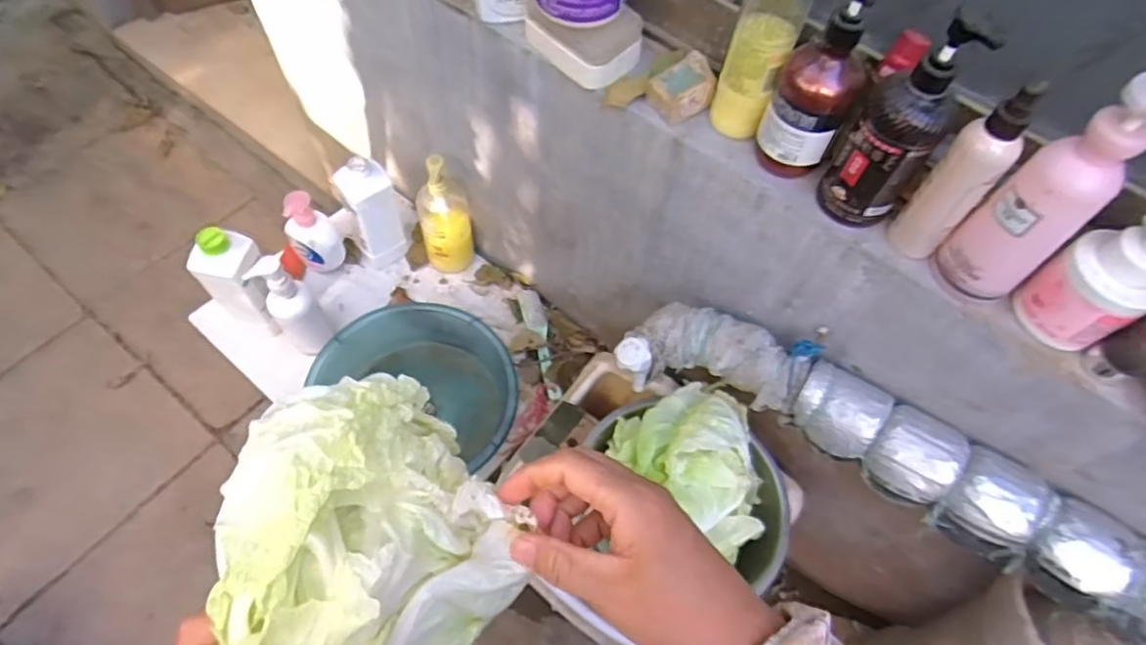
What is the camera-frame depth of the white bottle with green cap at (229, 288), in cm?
101.6
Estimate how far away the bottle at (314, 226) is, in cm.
111.6
